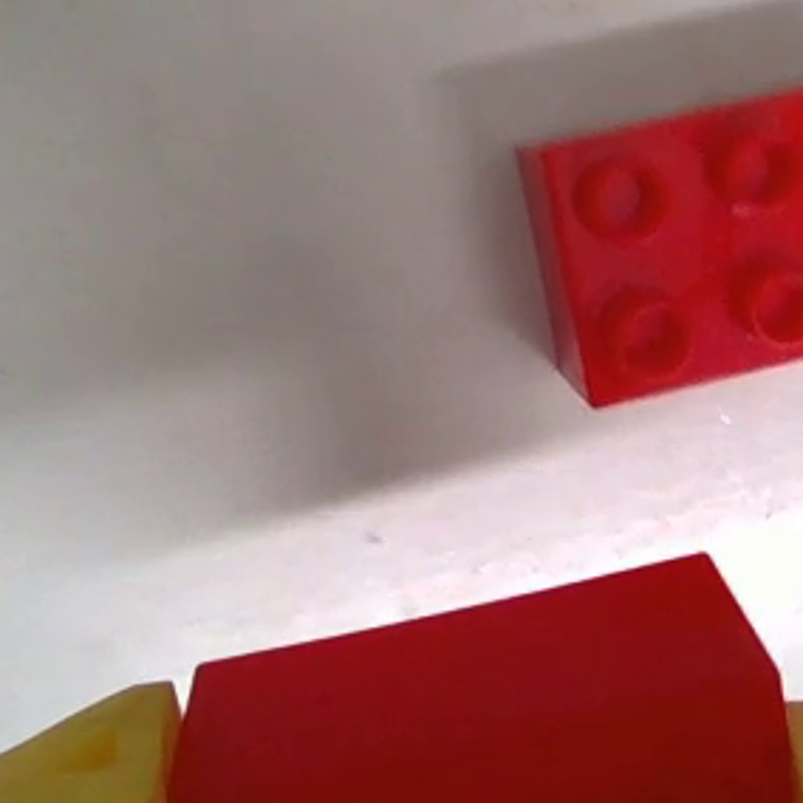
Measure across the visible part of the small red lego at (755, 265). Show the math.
True size ≈ 3.1 cm
Opposite edges: (721, 105), (777, 362)
Apparent size = √((777 − 721)² + (362 − 105)²) = 263 px
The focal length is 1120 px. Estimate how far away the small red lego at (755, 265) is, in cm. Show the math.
Depth = focal length × true size ÷ apparent size = 1120 × 3.1 ÷ 263 = 13.2 cm
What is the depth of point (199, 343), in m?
0.144
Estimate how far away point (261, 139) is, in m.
0.140
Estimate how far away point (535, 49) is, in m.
0.141
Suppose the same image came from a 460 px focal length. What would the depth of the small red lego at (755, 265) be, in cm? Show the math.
Depth = focal length × true size ÷ apparent size = 460 × 3.1 ÷ 263 = 5.4 cm
